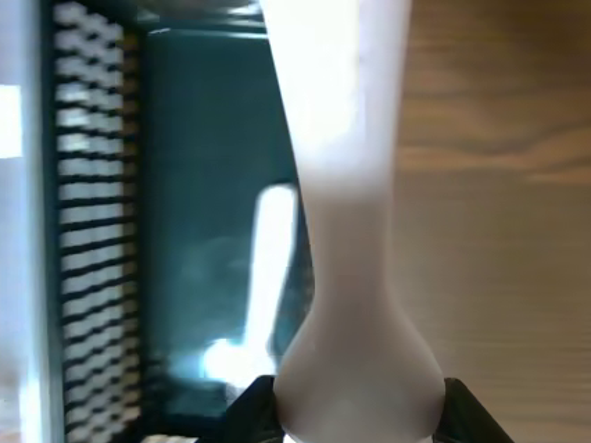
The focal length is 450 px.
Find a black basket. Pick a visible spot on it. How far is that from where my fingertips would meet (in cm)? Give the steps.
Where the fingertips would meet: pixel (354, 413), depth ~ 9.5 cm
Black basket: pixel (167, 147), depth ~ 28.7 cm
Forward = object depth - fingertip depth = 28.7 - 9.5 = 19.2 cm
Right of the fingertips ~ -12.0 cm
Down from the fingertips ~ -9.9 cm
Straight-line distance = sqrt(forward**2 + right**2 + down**2) = sqrt(19.2**2 + (-12.0)**2 + (-9.9)**2) = 24.7 cm
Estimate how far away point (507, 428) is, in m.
0.31
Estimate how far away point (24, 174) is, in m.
0.21
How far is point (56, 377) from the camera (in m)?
0.22
